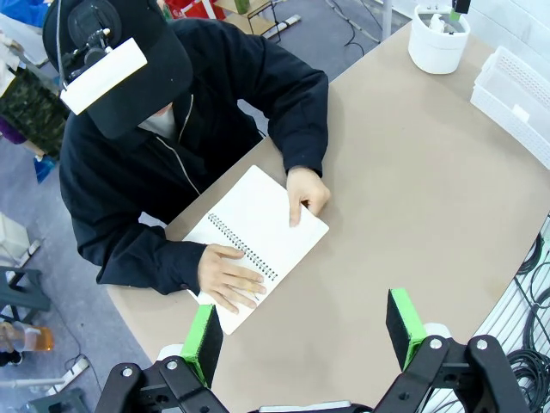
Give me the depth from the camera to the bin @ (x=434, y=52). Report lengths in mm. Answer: 597 millimeters
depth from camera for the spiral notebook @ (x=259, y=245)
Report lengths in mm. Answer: 599 millimeters
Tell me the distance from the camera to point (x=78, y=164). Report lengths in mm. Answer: 502 millimeters
